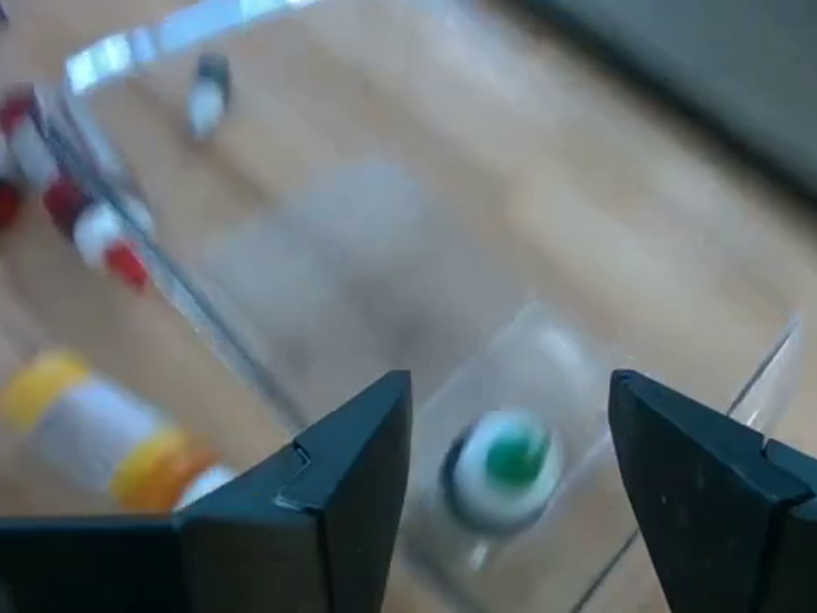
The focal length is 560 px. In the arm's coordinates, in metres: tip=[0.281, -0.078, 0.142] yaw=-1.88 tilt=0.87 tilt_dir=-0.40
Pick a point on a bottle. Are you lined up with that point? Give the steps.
Bottle: pixel (98, 430)
Going straight down, the gripper lands at: (457, 518)
Offset right in the picture ≈ -0.137 m
Offset up in the picture ≈ 0.021 m
Picture right, in the arm's axes = (cos(yaw), sin(yaw)) = (cos(-1.88), sin(-1.88)) = (-0.304, -0.953)
Picture up, in the arm's axes = (-sin(yaw), cos(yaw)) = (0.953, -0.304)
Move = offset right · picture right + offset up · picture up = -0.137 · (-0.304, -0.953) + 0.021 · (0.953, -0.304) = (0.062, 0.124) m
Goal = tip + move = (0.281, -0.078) + (0.062, 0.124) = (0.343, 0.046) m
Length of the move = √(0.062² + 0.124²) = 0.139 m
Lined up (within 0.02 m)? 0.139 ≥ 0.02, so no
